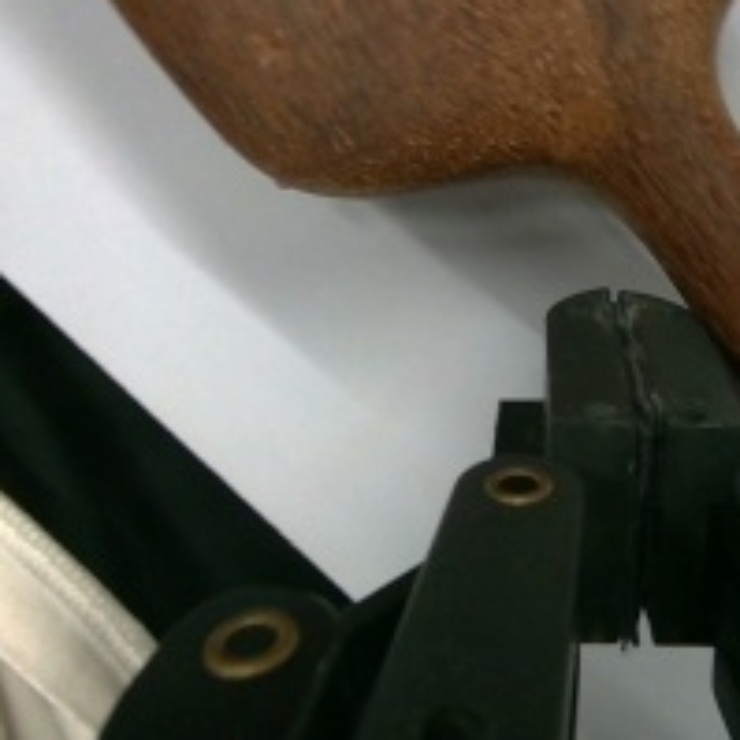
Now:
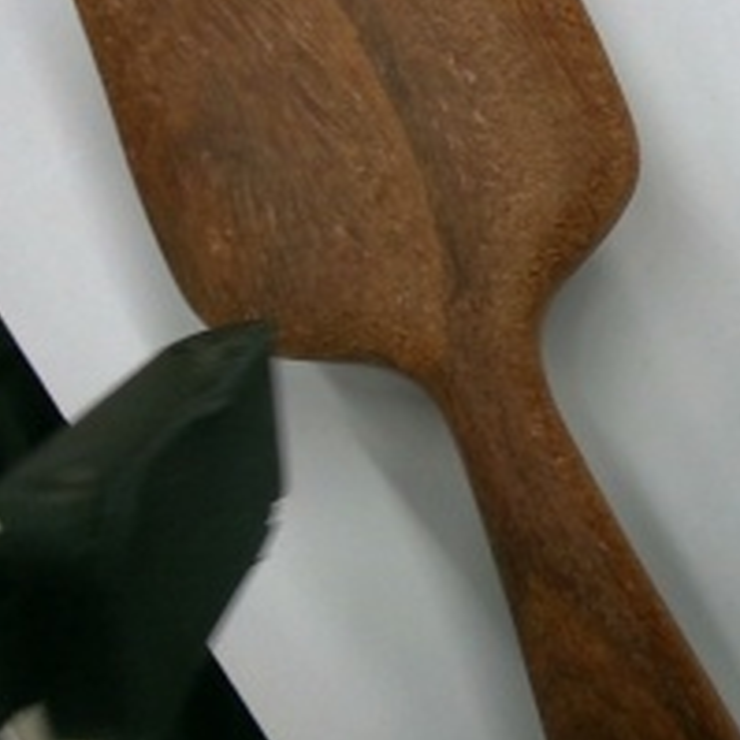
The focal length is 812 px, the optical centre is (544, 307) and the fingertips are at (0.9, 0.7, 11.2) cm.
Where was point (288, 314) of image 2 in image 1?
[392, 124]
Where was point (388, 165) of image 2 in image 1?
out of view
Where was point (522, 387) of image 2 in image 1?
[726, 146]
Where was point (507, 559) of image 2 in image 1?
out of view
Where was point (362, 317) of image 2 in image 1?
[496, 102]
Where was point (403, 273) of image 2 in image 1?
[536, 28]
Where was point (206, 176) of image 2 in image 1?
out of view
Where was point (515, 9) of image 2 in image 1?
out of view
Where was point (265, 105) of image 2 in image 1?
out of view
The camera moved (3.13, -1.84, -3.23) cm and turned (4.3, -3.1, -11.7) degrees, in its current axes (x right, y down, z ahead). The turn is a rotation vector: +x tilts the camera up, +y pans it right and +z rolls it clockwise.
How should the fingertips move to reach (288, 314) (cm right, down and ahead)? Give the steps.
In image 1: (392, 124)
Lens distortion: small
With the camera's turn undone = (392, 124) rotated by (-4.3, 3.1, 11.7) degrees = (472, 166)
Shift in x = 472 - 288 = 184 px
Pixels from centre = 472 - 544 = -72 px
Depth = (focal length × move right - pixels from centre × move ahead) / shift = (812 × 3.13 - (-72) × (-3.23)) / 184 = (2541.56 - 232.56) / 184 = 2309 / 184 = 12.5 cm
Right of the camera = (x - centre x) × depth / focal length = (288 - 544) × 12.5 / 812 = -3.9 cm
Down from the camera = (y - centre y) × depth / focal length = (314 - 307) × 12.5 / 812 = 0.1 cm
Offset = (right, down, depth) - fingertips = (-3.9, 0.1, 12.5) - (0.9, 0.7, 11.2) = (-4.8, -0.6, 1.3) cm
Would the fingertips close on that exact spot? maybe
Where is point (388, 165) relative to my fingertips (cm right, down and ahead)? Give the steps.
In image 1: out of view, so can't triangulate
Depth ≈ 12.8 cm
Right of the camera = (x - centre x) × depth / focal length = (388 - 544) × 12.8 / 812 = -2.5 cm
Down from the camera = (y - centre y) × depth / focal length = (165 - 307) × 12.8 / 812 = -2.2 cm
Offset = (right, down, depth) - fingertips = (-2.5, -2.2, 12.8) - (0.9, 0.7, 11.2) = (-3.4, -2.9, 1.6) cm
Would the fingertips close on that exact spot? no
